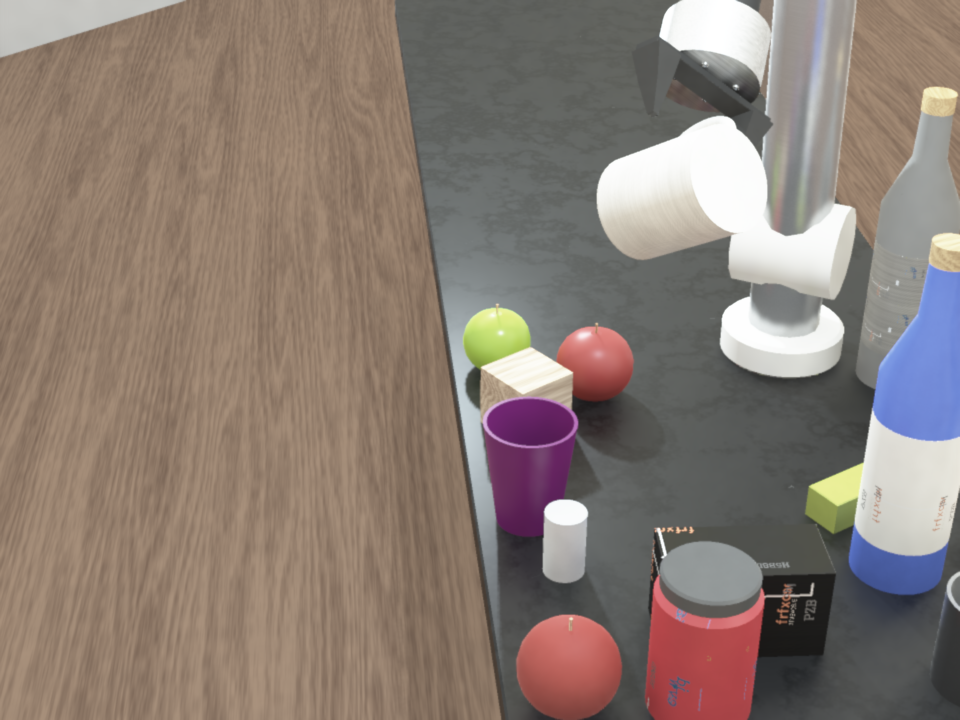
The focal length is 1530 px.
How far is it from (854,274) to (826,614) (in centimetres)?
67.0

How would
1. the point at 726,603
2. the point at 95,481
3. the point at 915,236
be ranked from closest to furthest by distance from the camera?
the point at 726,603 < the point at 915,236 < the point at 95,481

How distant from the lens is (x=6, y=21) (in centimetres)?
429.9

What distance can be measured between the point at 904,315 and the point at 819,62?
267mm

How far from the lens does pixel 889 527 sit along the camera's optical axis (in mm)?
1222

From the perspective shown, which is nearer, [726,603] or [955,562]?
[726,603]

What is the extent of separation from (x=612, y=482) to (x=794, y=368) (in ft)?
0.875

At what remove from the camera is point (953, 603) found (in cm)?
111.2

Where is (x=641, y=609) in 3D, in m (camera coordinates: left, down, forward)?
(-0.130, 0.201, 1.230)

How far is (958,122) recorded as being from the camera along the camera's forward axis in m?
3.933

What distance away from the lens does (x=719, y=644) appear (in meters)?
1.053

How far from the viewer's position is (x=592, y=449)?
1430 millimetres

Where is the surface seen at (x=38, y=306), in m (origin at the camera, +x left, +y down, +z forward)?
(0.881, -0.107, 3.048)

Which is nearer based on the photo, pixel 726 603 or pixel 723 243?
pixel 726 603

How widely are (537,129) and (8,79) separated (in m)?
2.503

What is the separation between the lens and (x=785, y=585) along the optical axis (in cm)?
114.6

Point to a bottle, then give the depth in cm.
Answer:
(914, 442), 117.6 cm

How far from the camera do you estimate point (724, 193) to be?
1.072 meters
